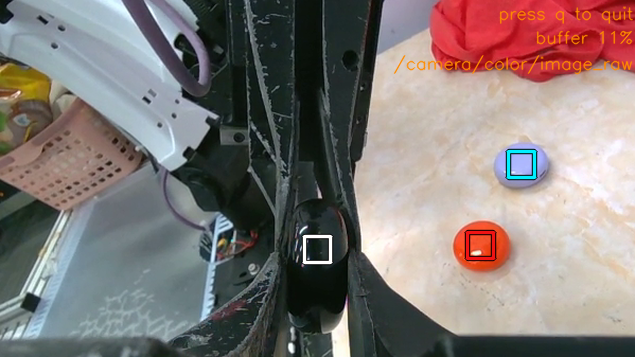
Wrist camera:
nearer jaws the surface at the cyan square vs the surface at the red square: The surface at the red square
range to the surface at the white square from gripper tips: 0.7 inches
